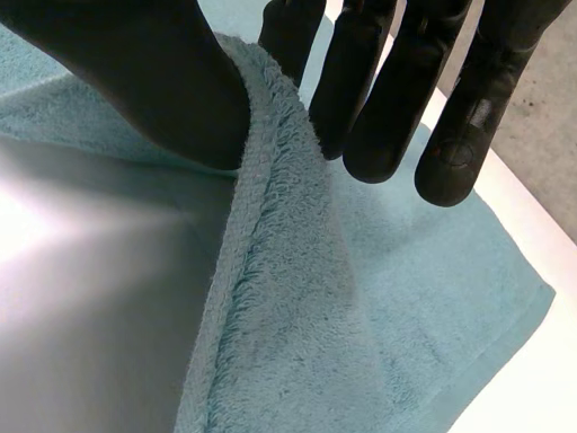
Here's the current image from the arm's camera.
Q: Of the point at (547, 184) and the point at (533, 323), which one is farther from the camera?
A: point at (547, 184)
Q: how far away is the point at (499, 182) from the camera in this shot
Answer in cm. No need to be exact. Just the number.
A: 57
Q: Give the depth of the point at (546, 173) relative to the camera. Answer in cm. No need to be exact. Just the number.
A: 59
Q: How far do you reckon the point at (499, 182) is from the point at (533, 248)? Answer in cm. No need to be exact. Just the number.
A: 10
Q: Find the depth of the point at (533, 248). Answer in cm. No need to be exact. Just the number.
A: 52
